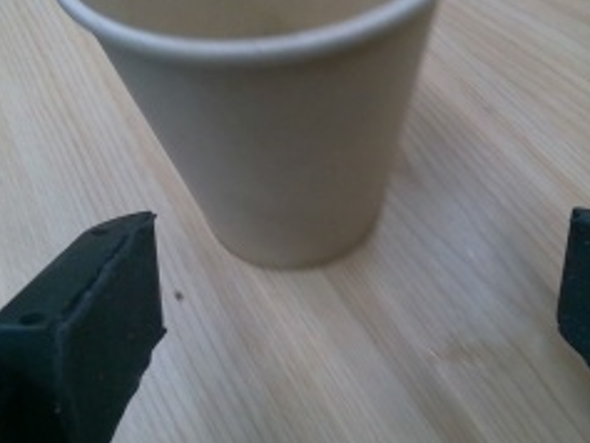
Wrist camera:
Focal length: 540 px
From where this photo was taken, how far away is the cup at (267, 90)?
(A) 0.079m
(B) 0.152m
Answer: A
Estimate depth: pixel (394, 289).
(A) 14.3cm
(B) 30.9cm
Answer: A
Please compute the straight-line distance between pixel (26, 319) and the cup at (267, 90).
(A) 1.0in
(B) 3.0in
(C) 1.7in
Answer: C
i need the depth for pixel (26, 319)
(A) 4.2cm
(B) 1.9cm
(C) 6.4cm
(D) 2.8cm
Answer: C
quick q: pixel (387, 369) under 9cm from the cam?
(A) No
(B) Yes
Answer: A
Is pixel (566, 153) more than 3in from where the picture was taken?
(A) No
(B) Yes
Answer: B
